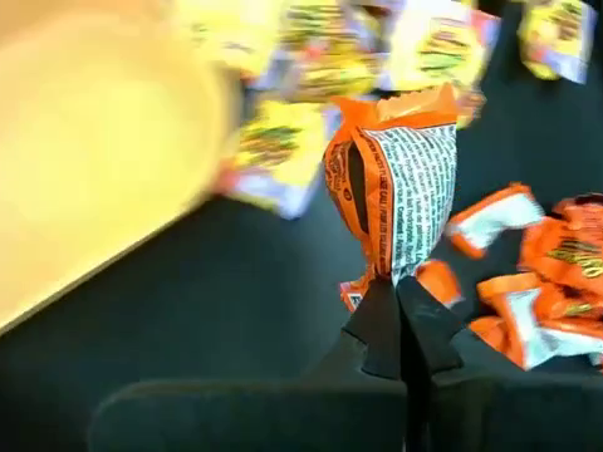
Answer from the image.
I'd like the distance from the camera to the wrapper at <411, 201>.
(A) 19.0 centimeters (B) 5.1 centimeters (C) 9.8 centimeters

C

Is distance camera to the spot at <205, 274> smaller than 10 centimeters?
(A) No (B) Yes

A

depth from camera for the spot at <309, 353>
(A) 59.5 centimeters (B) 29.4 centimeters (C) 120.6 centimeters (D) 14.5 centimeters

B

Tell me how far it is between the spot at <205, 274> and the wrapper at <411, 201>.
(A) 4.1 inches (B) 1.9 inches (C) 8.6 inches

C

